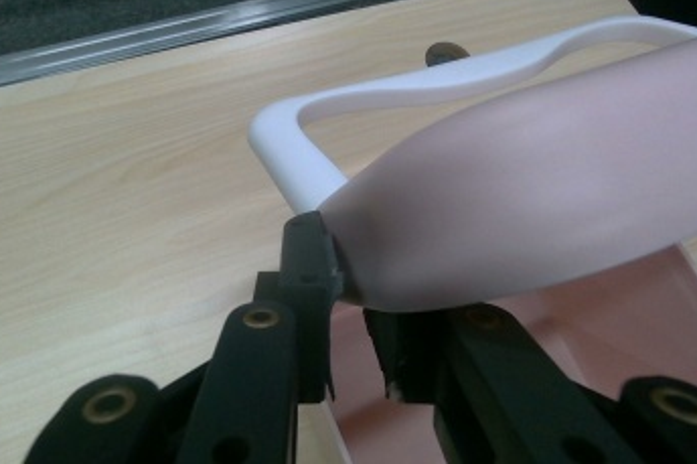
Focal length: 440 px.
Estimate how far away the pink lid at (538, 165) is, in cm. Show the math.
True span ~ 2.8 cm
Edges: (517, 93), (572, 278)
Span in pixels = sqrt((572 - 517)**2 + (278 - 93)**2) = 193 px
Distance = focal length * true span / span in pixels = 440 * 2.8 / 193 = 6.4 cm
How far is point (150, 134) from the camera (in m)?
0.362
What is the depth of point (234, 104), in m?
0.381
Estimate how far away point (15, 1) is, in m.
1.128
